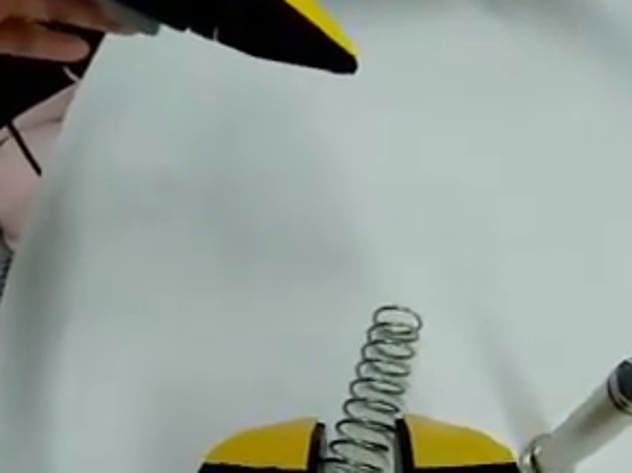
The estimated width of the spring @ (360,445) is 1.6 centimetres.
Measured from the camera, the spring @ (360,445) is 11.6 centimetres away.
